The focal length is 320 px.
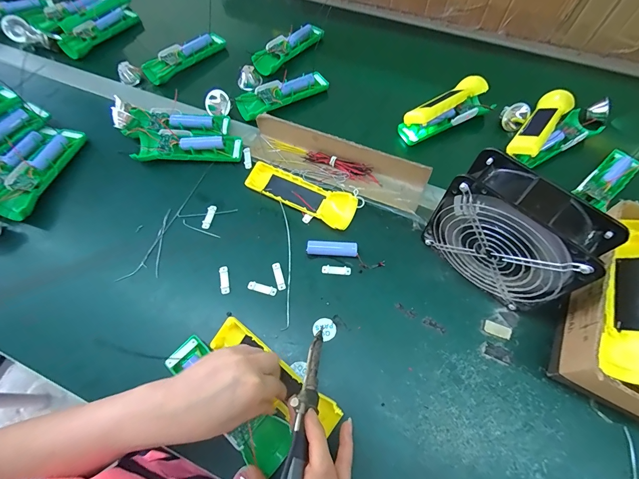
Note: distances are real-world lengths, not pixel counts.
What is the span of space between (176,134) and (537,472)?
62.5cm

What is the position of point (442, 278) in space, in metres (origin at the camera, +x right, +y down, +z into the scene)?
(0.159, 0.050, 0.420)

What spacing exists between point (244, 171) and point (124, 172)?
19.3 cm

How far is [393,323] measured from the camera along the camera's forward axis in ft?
1.304

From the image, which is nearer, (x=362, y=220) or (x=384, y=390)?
(x=384, y=390)

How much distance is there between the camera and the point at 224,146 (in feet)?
1.648

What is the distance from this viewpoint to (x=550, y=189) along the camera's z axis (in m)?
0.304

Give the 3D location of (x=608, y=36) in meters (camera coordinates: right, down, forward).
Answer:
(0.552, -0.390, 0.619)

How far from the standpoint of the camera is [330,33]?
737 millimetres

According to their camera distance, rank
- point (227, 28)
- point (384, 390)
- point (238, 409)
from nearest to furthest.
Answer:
point (238, 409), point (384, 390), point (227, 28)

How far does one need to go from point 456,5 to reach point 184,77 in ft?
1.887

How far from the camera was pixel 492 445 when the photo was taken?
33.9 cm

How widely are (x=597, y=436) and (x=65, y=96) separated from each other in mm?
953

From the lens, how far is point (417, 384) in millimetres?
366

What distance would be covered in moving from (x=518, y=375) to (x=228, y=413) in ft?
1.044

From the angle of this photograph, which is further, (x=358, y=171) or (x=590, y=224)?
(x=358, y=171)

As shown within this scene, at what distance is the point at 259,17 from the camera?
855mm

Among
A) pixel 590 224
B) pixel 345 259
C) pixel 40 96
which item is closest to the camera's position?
pixel 590 224

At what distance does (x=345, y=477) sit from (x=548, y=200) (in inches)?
12.48

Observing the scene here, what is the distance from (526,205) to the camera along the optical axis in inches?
11.64

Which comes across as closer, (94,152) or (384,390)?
(384,390)

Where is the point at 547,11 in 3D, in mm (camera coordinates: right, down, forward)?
(437, -437, 620)

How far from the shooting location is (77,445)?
0.834 ft
